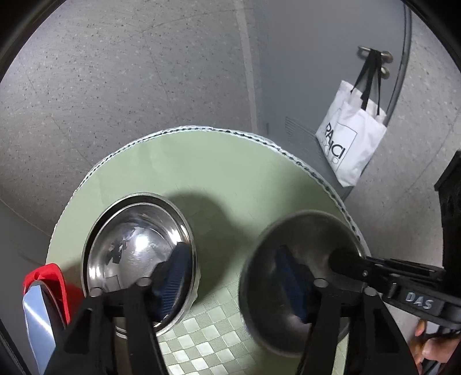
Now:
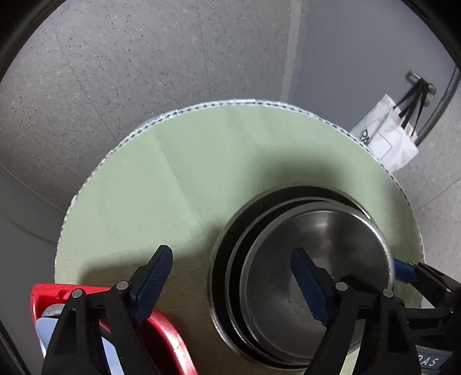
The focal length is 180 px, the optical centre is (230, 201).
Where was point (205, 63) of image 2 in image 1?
[164, 94]
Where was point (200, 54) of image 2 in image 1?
[158, 87]
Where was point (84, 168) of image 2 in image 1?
hidden
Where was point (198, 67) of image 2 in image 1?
[159, 98]
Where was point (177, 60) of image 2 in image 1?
[141, 96]
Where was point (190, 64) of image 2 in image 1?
[151, 97]
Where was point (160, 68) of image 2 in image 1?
[128, 105]
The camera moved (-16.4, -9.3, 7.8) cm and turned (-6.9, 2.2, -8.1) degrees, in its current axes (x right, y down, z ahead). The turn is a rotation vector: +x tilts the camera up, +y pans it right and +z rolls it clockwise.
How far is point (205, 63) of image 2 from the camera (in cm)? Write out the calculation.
Same point in image 1: (164, 94)
Lens distortion: too large to triangulate
Depth by eye ≈ 56.3 cm
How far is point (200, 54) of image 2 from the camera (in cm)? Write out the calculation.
Same point in image 1: (158, 87)
Lens distortion: too large to triangulate
Depth by eye ≈ 51.7 cm
